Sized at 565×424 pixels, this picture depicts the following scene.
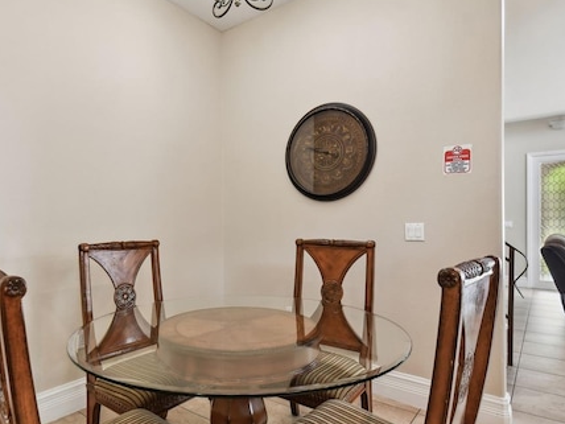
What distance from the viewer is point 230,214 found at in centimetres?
322

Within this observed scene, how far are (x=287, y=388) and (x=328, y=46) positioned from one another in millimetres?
2445

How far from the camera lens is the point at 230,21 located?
3.18 meters

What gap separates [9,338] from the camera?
65cm

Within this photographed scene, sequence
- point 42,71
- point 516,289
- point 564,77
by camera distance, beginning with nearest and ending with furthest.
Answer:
point 42,71, point 564,77, point 516,289

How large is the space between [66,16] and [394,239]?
8.18 ft

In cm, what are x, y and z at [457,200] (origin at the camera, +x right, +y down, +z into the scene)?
(101, -6, 229)

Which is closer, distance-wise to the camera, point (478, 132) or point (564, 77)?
point (478, 132)

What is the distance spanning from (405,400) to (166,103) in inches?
106

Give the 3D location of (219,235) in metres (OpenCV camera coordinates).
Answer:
(-0.58, 0.22, 3.22)

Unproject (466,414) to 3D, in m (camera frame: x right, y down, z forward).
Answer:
(0.52, 0.58, 1.07)

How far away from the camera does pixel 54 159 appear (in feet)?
6.77

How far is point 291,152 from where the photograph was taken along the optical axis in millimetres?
2887

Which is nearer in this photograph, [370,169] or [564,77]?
[370,169]

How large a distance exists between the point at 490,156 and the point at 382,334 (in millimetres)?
1249

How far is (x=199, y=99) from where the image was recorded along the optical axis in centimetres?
311

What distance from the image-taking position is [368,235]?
256cm

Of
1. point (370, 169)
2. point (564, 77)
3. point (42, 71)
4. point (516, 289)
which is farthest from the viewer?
point (516, 289)

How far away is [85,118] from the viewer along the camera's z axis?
7.34 feet

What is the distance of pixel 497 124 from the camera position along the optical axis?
219cm

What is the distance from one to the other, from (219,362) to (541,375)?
2.84 meters

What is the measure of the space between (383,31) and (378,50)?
128mm

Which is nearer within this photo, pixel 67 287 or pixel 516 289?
pixel 67 287
